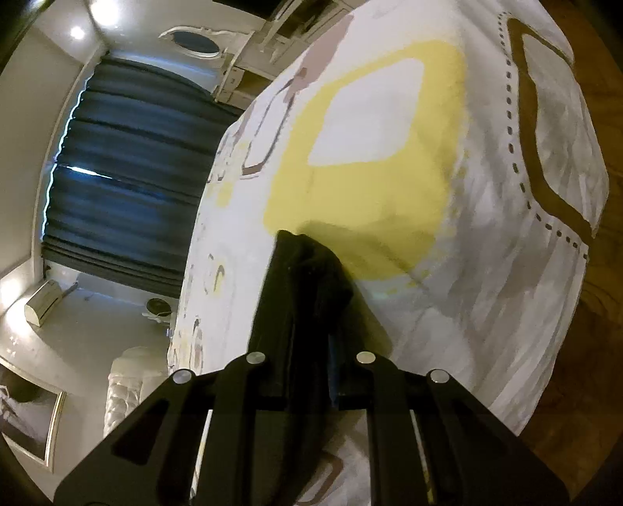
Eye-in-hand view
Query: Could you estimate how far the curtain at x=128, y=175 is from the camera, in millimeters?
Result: 2252mm
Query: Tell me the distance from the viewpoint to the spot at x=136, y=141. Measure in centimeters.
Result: 216.2cm
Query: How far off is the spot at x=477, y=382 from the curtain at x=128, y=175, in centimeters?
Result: 341.5cm
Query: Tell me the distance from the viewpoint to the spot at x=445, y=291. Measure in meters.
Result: 0.088m
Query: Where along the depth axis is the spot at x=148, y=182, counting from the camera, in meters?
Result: 2.404m
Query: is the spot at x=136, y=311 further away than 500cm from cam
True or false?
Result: false
